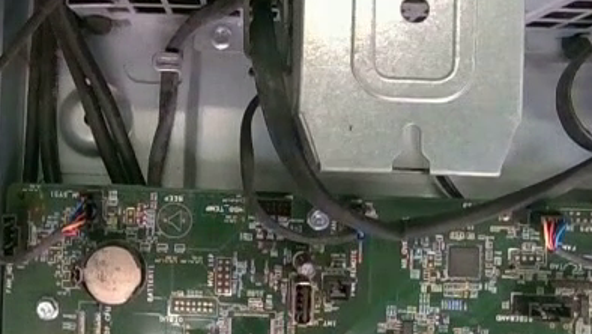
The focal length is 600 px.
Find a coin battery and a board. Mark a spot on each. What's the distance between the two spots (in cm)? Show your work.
Coin battery: at (110, 273), depth ≈ 20.4 cm
Board: at (459, 310), depth ≈ 20.9 cm
Offset in the image plane ≈ 12.2 cm
Depth offset = 20.9 - 20.4 = 0.5 cm
Distance = √(offset in the image plane² + depth offset²) = √(12.2² + 0.5²) = 12.2 cm
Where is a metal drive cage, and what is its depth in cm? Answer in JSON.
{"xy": [410, 6], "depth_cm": 13.0}
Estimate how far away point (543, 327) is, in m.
0.208
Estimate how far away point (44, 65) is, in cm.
22.5
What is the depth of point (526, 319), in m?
0.208
